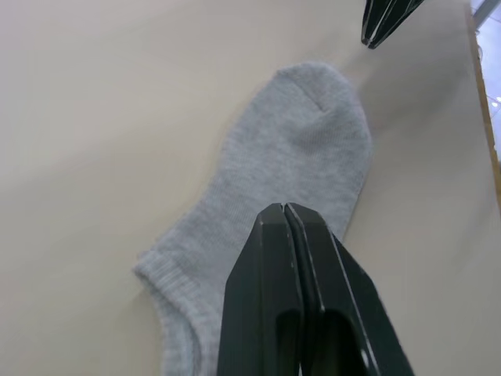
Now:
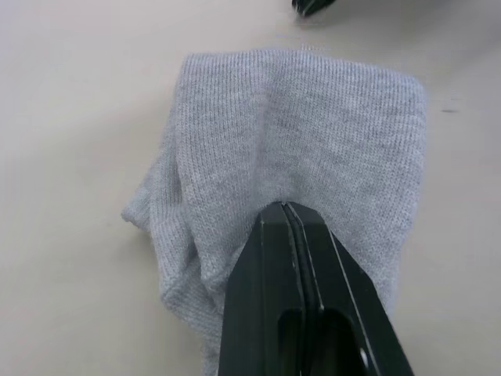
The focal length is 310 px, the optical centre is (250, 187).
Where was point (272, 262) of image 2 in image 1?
on the gripper
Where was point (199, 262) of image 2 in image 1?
out of view
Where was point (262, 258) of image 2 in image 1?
on the gripper
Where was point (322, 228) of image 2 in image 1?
on the gripper
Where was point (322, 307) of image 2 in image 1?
on the gripper
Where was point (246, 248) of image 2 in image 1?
on the gripper
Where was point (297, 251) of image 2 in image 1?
on the gripper
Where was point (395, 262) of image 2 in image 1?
out of view
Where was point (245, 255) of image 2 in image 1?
on the gripper
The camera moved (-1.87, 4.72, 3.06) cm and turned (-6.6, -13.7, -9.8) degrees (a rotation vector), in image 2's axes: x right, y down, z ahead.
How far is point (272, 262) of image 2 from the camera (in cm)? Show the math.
Same point in image 1: it moves with the camera, so can't triangulate
Depth by eye ≈ 6.5 cm
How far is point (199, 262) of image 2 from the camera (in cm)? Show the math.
Same point in image 1: out of view, so can't triangulate
Depth by eye ≈ 8.7 cm
